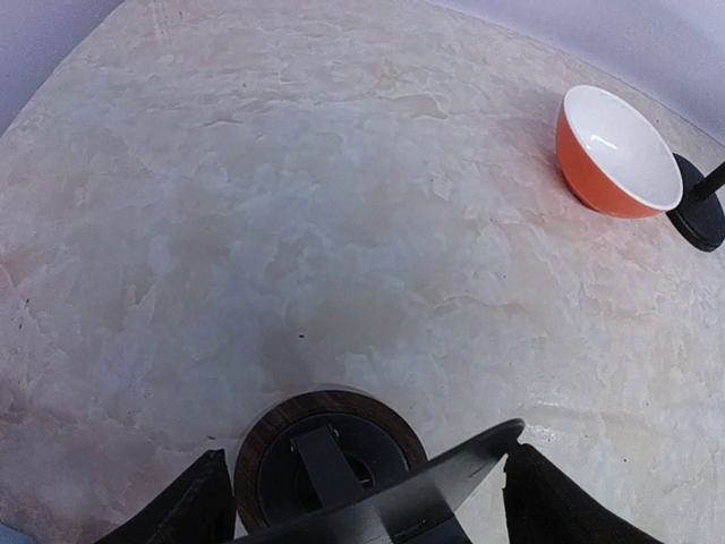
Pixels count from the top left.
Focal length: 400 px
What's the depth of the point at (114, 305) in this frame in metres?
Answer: 0.189
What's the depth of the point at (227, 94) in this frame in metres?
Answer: 0.264
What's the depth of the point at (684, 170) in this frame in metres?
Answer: 0.314
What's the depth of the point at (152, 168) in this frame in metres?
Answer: 0.228
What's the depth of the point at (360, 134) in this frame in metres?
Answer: 0.266
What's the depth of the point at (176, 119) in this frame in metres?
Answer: 0.247
